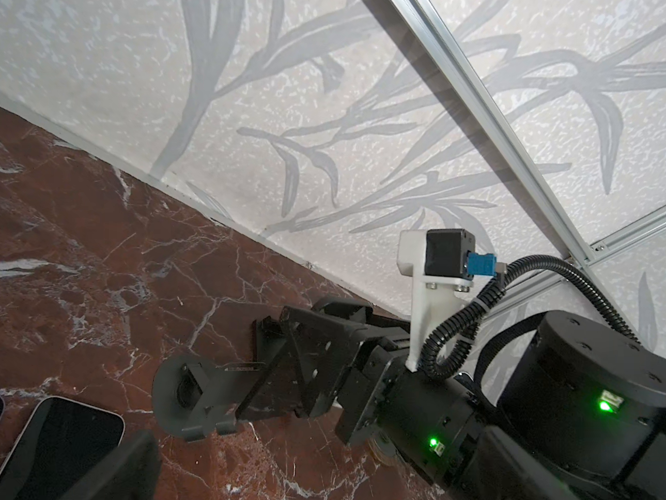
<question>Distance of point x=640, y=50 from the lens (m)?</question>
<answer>0.505 meters</answer>
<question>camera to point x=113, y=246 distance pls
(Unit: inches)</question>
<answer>15.6 inches</answer>
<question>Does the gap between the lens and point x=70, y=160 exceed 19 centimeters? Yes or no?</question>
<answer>yes</answer>
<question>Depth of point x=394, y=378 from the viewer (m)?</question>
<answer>0.229 meters</answer>
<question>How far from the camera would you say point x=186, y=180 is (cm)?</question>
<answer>53.8 centimeters</answer>
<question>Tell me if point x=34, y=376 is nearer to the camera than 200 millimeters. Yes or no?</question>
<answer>no</answer>
